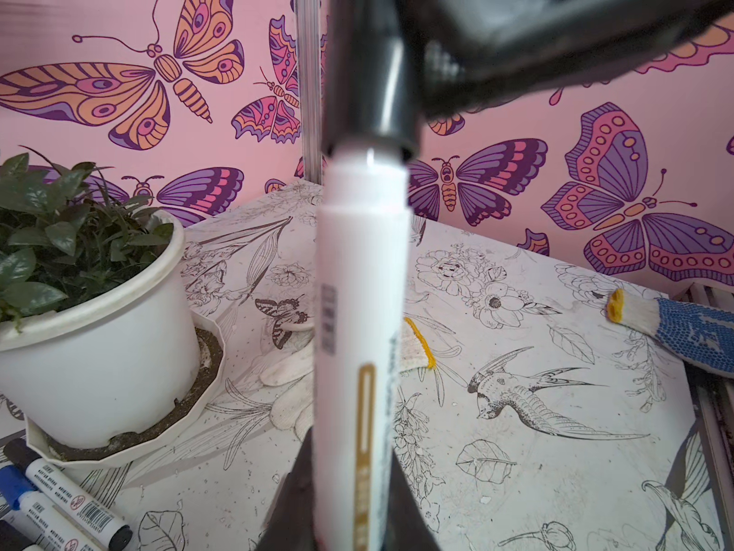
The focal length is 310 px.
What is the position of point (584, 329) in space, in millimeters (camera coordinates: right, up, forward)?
(266, -62, 403)

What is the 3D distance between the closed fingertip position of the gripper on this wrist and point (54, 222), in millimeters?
204

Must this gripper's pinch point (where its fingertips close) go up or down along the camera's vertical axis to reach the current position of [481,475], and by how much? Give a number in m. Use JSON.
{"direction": "down", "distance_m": 0.102}

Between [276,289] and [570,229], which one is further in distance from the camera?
[570,229]

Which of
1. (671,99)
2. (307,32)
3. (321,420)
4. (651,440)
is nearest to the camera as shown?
(321,420)

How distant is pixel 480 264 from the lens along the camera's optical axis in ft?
1.650

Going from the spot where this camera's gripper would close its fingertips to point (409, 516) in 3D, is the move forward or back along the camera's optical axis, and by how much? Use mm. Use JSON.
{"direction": "back", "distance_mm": 35}

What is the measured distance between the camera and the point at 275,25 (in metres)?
0.578

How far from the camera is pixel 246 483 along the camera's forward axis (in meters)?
0.239

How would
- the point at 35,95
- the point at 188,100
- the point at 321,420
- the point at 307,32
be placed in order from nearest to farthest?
the point at 321,420, the point at 35,95, the point at 188,100, the point at 307,32

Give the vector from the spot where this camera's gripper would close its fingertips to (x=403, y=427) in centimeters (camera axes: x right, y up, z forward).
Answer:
(3.9, -8.0, 19.1)

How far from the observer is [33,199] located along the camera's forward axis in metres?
0.162

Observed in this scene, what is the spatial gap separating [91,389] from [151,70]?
1.458 ft

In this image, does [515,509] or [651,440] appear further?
[651,440]

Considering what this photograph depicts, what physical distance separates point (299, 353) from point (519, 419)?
22.3 centimetres

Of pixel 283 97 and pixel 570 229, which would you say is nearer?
pixel 570 229

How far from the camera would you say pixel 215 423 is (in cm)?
27.2

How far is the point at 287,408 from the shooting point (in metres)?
0.285

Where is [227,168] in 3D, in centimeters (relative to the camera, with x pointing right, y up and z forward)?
(-27.4, 19.5, 58.2)

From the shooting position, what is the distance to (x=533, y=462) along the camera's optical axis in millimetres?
273

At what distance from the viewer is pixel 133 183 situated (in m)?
0.456

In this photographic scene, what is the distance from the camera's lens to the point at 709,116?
410 millimetres

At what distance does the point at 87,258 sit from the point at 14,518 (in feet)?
0.612

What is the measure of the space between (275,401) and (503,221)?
0.500m

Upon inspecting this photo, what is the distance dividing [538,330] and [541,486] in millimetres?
181

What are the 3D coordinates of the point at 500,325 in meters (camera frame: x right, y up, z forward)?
(0.164, -0.057, 0.400)

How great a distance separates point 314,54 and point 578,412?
708 millimetres
